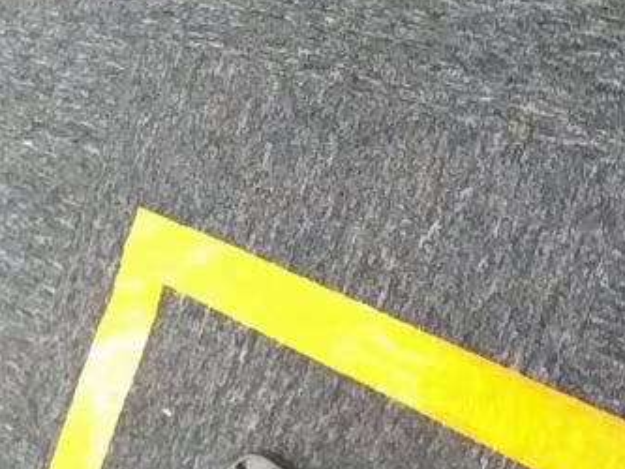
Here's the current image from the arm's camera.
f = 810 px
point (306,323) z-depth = 684 mm
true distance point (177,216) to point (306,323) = 163 mm
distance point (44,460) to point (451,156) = 510 mm
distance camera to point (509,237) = 615 mm
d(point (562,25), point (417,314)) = 243 mm
